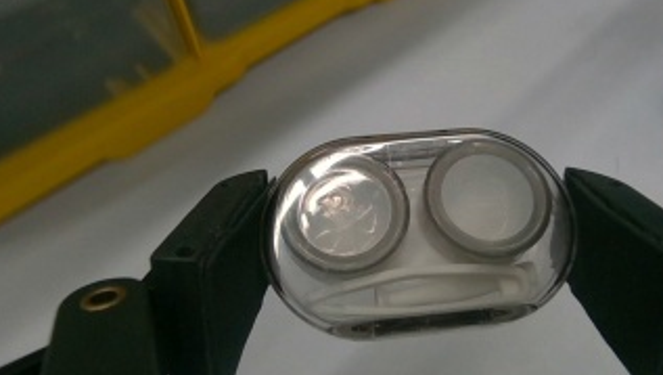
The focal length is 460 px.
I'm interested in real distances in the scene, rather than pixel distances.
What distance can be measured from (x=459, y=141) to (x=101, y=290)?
0.065 m

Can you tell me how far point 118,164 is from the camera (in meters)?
0.238

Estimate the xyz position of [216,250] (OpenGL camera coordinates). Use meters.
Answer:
(-0.018, -0.010, -0.072)

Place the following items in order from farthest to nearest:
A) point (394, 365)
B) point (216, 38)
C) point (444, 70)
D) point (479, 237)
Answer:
point (444, 70), point (216, 38), point (394, 365), point (479, 237)

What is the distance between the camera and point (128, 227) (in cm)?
22.0

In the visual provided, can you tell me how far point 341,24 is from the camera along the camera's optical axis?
290 mm

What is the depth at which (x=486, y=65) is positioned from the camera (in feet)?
0.878

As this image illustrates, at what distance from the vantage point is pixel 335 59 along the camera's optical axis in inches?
10.74

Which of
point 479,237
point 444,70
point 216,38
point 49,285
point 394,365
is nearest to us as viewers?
point 479,237

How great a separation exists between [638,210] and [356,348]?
135 mm

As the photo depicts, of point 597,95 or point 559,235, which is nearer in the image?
point 559,235

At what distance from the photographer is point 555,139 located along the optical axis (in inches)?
9.35

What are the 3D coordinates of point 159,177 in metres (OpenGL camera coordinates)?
(-0.085, 0.005, -0.234)

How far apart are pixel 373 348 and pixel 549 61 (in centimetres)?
20.2

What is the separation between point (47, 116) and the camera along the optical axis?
0.211 metres

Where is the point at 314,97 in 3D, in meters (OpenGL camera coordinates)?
(-0.009, 0.051, -0.258)

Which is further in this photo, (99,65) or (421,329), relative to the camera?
(99,65)

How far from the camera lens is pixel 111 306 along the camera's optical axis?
67 millimetres

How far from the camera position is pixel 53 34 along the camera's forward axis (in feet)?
0.621

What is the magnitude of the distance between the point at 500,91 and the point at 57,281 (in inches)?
9.56

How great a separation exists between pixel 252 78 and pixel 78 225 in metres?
0.117

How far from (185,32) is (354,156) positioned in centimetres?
17.4

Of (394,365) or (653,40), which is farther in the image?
(653,40)
